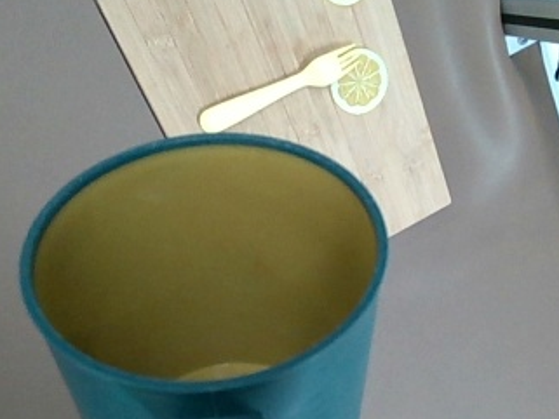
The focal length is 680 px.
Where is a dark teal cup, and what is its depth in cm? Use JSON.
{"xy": [201, 275], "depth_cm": 20.8}
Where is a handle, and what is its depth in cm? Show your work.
Location: (228, 113)
Edge pixels: (200, 126), (301, 76)
Span in the image = sqrt((301 - 200)**2 + (126 - 76)**2) = 113 px
True span ~ 10.3 cm
Depth = focal length * true span / span in the image = 680 * 10.3 / 113 = 62.0 cm
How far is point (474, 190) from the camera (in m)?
0.740
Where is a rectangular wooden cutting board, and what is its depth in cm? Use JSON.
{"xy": [213, 23], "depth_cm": 57.2}
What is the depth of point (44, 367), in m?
0.677
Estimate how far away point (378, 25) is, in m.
0.617
